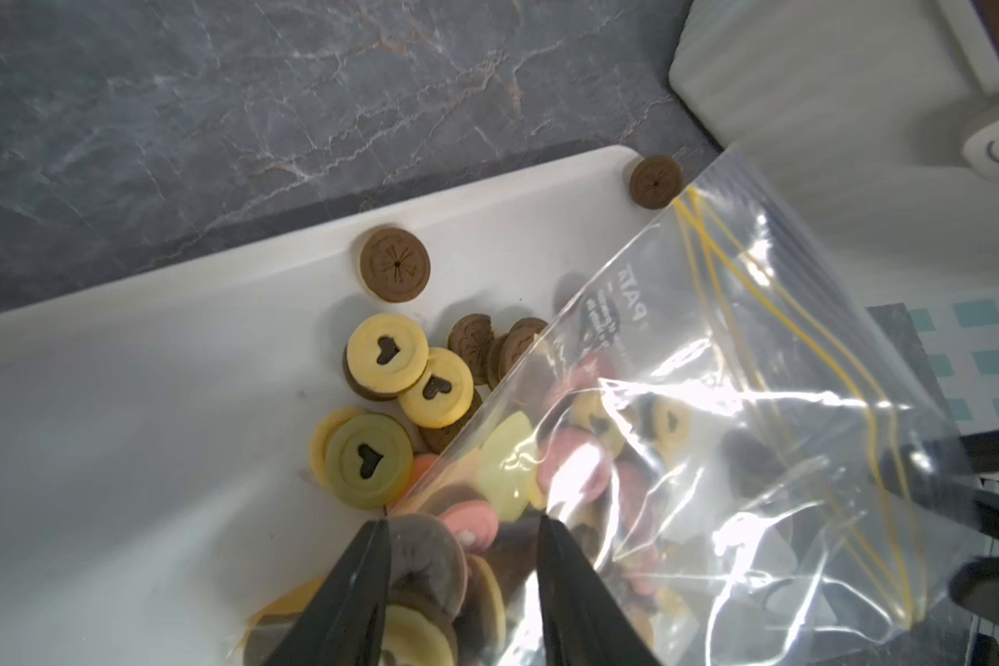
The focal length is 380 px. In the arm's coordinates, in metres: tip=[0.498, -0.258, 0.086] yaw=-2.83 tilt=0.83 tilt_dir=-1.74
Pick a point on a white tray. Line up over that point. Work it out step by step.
White tray: at (122, 510)
Going straight down, the gripper lands at: (439, 531)
Gap right in the picture ~ -0.085 m
Gap up in the picture ~ 0.003 m
Picture right, in the arm's axes = (cos(yaw), sin(yaw)) = (cos(-2.83), sin(-2.83)) = (-0.952, -0.307)
Picture up, in the arm's axes = (-sin(yaw), cos(yaw)) = (0.307, -0.952)
Move = gap right * picture right + gap up * picture up = -0.085 * (-0.952, -0.307) + 0.003 * (0.307, -0.952) = (0.082, 0.023) m
New position = tip + move = (0.498, -0.258) + (0.082, 0.023) = (0.580, -0.235) m
Distance to move = sqrt(0.082**2 + 0.023**2) = 0.085 m
Lined up before the move (within 0.02 m)? 0.085 >= 0.02, so no
